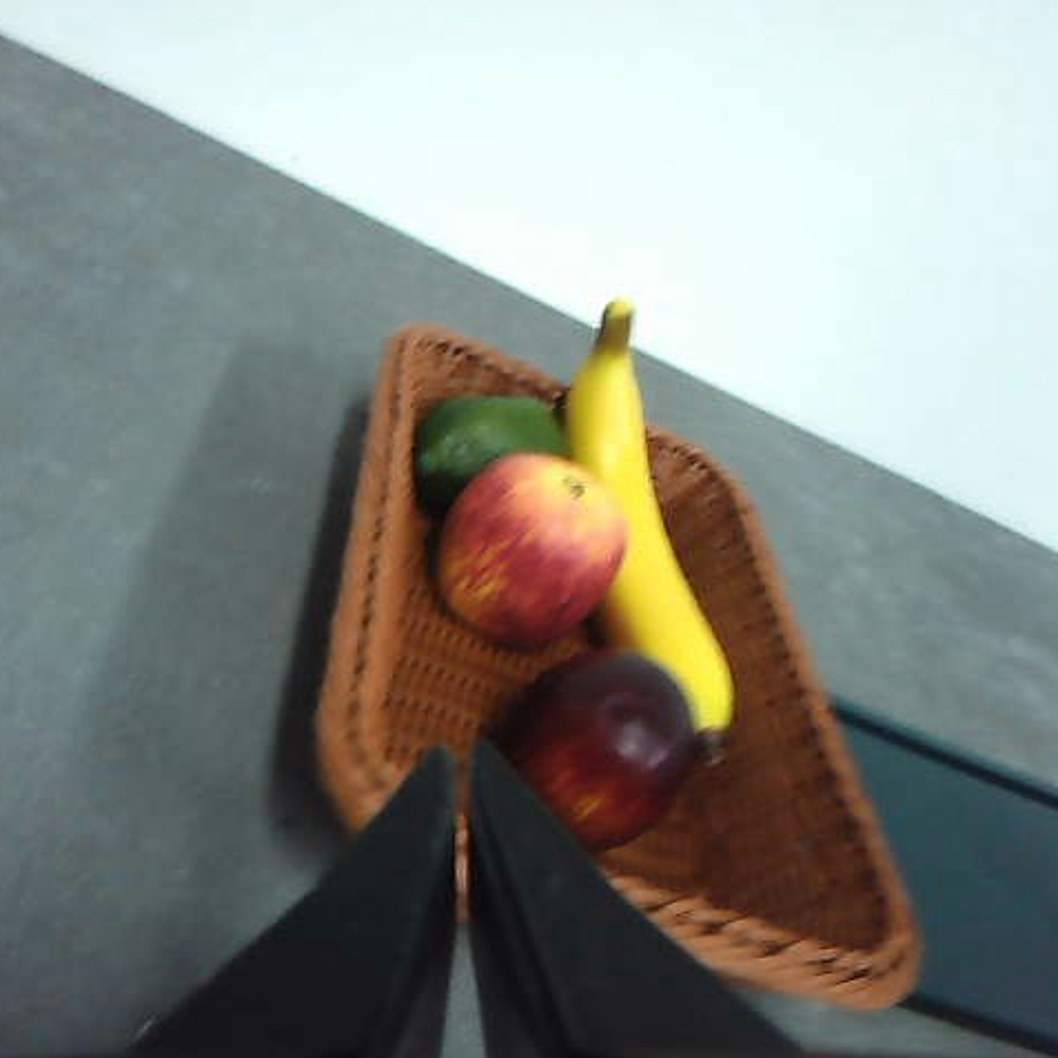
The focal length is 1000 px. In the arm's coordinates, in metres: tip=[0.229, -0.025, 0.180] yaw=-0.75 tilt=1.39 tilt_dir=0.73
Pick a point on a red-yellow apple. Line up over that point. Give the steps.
Red-yellow apple: pixel (537, 533)
Spot straight below the gripper: below the picture
Error right in the picture ~ 0.067 m
Error up in the picture ~ 0.220 m
Picture right, in the arm's axes = (cos(yaw), sin(yaw)) = (cos(-0.75), sin(-0.75)) = (0.732, -0.682)
Picture up, in the arm's axes = (-sin(yaw), cos(yaw)) = (0.682, 0.732)
Move = error right * picture right + error up * picture up = 0.067 * (0.732, -0.682) + 0.220 * (0.682, 0.732) = (0.199, 0.115) m
Target = tip + move = (0.229, -0.025) + (0.199, 0.115) = (0.428, 0.090) m
Distance to move = sqrt(0.199**2 + 0.115**2) = 0.230 m
Lined up already (within 0.02 m)? 0.230 >= 0.02, so no
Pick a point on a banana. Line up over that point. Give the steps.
Banana: pixel (650, 611)
Spot straight below the gripper: below the picture
Error right in the picture ~ 0.132 m
Error up in the picture ~ 0.237 m
Picture right, in the arm's axes = (cos(yaw), sin(yaw)) = (cos(-0.75), sin(-0.75)) = (0.732, -0.682)
Picture up, in the arm's axes = (-sin(yaw), cos(yaw)) = (0.682, 0.732)
Move = error right * picture right + error up * picture up = 0.132 * (0.732, -0.682) + 0.237 * (0.682, 0.732) = (0.258, 0.083) m
Target = tip + move = (0.229, -0.025) + (0.258, 0.083) = (0.487, 0.058) m
Distance to move = sqrt(0.258**2 + 0.083**2) = 0.271 m
Lined up already (within 0.02 m)? 0.271 >= 0.02, so no
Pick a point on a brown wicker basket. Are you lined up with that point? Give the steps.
Brown wicker basket: pixel (768, 875)
Spot straight below the gripper: below the picture
Error right in the picture ~ 0.175 m
Error up in the picture ~ 0.141 m
Picture right, in the arm's axes = (cos(yaw), sin(yaw)) = (cos(-0.75), sin(-0.75)) = (0.732, -0.682)
Picture up, in the arm's axes = (-sin(yaw), cos(yaw)) = (0.682, 0.732)
Move = error right * picture right + error up * picture up = 0.175 * (0.732, -0.682) + 0.141 * (0.682, 0.732) = (0.224, -0.016) m
Target = tip + move = (0.229, -0.025) + (0.224, -0.016) = (0.453, -0.041) m
Distance to move = sqrt(0.224**2 + (-0.016)**2) = 0.225 m
Lined up (within 0.02 m)? 0.225 >= 0.02, so no
